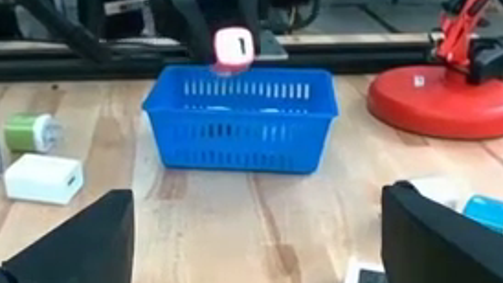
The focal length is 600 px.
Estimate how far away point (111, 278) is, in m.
0.09
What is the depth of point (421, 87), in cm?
60.5
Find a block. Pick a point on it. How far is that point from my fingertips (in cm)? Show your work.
Where the fingertips would meet: at (271, 220), depth ≈ 10.9 cm
Block: at (232, 46), depth ≈ 43.5 cm
Forward = object depth - fingertip depth = 43.5 - 10.9 = 32.6 cm
Right of the fingertips ≈ 0.3 cm
Down from the fingertips ≈ -7.0 cm
Total distance = √(forward² + right² + down²) = √(32.6² + 0.3² + (-7.0)²) = 33.3 cm
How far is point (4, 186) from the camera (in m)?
0.47
